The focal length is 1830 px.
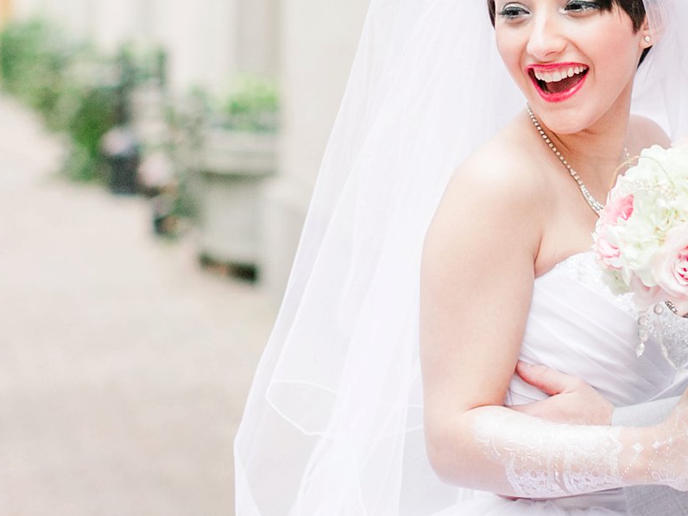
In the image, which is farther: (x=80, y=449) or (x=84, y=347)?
(x=84, y=347)

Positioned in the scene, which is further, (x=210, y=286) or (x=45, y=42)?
(x=45, y=42)

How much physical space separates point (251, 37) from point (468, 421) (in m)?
12.8

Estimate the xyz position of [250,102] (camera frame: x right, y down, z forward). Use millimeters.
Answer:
(-698, -1170, 13765)

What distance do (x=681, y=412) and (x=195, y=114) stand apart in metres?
11.6

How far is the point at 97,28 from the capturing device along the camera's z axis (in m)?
24.9

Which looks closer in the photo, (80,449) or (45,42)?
(80,449)

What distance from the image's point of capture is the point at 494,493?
10.1 feet

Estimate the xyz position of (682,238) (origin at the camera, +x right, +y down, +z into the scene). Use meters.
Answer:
(0.45, -0.02, 2.39)

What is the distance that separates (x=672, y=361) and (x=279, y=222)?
9.09 m

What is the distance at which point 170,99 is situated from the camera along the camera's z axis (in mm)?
17645

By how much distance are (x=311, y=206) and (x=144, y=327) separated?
8.11m

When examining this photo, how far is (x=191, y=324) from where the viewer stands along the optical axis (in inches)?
460

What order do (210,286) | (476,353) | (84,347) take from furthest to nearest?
(210,286)
(84,347)
(476,353)

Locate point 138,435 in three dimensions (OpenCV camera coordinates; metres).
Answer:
(-0.98, 0.84, 8.93)

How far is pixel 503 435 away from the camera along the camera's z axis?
2825 mm

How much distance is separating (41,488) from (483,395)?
5.41 meters

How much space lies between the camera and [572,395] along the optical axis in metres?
2.87

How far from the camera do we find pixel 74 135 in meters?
19.2

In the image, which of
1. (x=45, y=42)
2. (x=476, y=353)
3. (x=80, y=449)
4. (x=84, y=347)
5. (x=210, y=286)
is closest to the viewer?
(x=476, y=353)

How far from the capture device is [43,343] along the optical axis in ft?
36.4

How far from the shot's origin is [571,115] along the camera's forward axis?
2.93 metres

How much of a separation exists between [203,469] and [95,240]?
720cm
